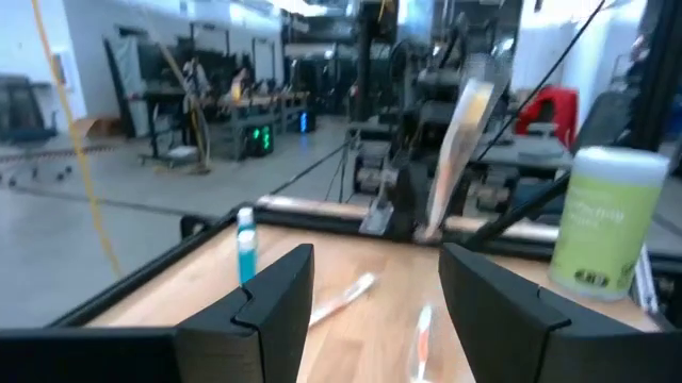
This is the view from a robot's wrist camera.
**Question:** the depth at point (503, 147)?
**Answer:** Looks like 52.3 inches.

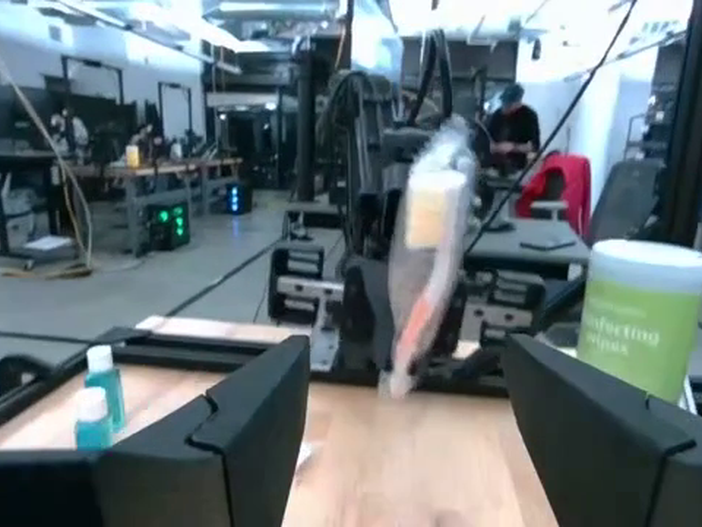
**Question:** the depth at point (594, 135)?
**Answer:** Looks like 203.8 inches.

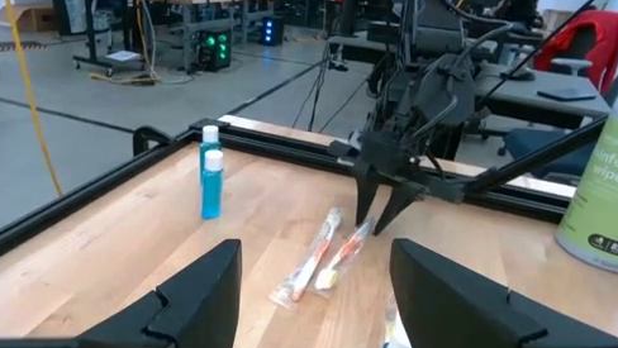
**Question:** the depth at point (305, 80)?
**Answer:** Looks like 205.0 inches.

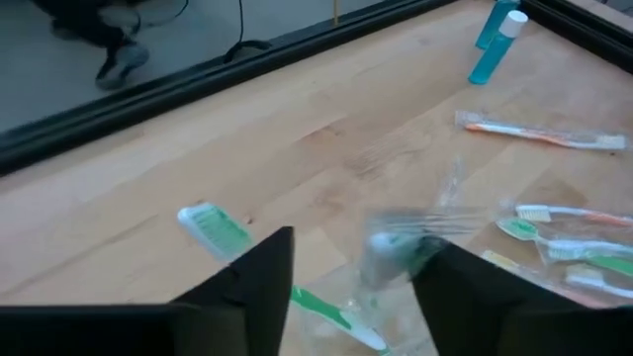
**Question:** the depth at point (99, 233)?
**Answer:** Looks like 10.9 inches.

